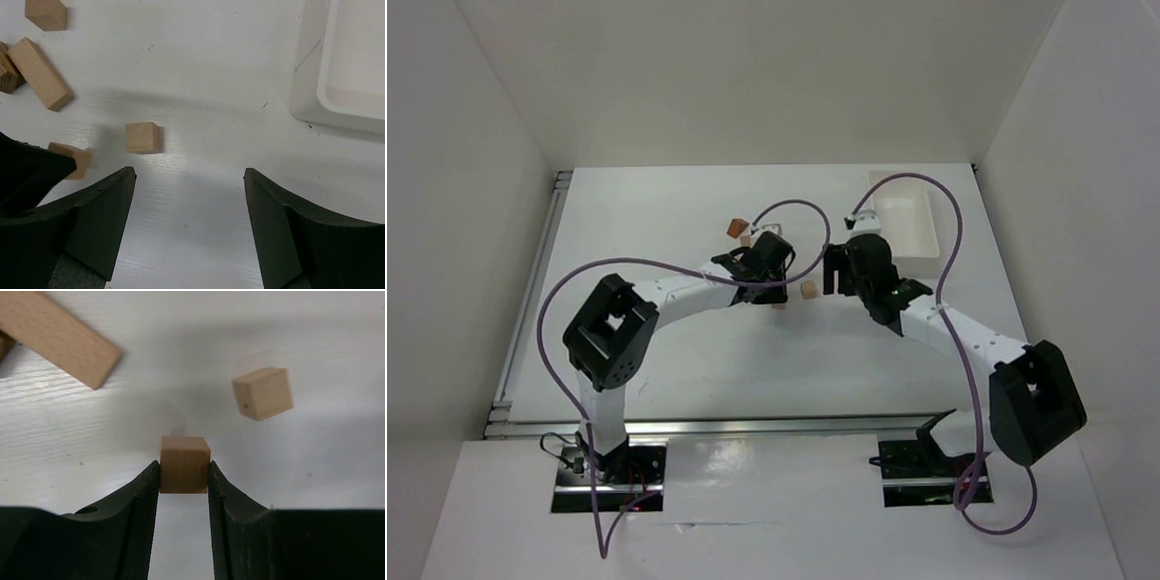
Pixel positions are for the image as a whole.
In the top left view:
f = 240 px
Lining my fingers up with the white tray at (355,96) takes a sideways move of 18.0 centimetres right.
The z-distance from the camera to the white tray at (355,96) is 25.9 centimetres.
